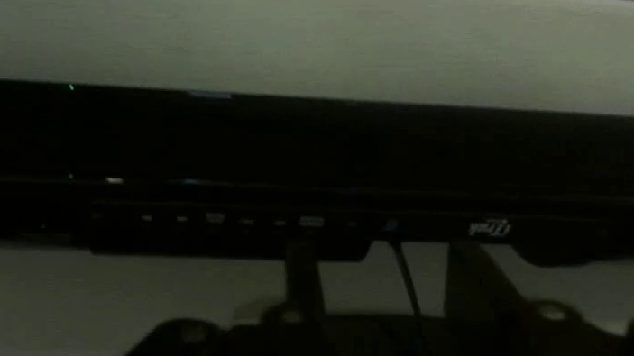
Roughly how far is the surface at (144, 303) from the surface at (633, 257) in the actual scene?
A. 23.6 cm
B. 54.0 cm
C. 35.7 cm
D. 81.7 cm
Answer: A
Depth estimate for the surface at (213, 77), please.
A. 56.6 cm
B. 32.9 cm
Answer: B
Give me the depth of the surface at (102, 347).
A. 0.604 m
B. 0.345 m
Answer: B
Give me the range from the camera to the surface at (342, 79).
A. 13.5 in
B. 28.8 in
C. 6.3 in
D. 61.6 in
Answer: A
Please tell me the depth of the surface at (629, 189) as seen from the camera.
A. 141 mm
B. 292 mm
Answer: B
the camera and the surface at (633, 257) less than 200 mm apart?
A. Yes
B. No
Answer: B
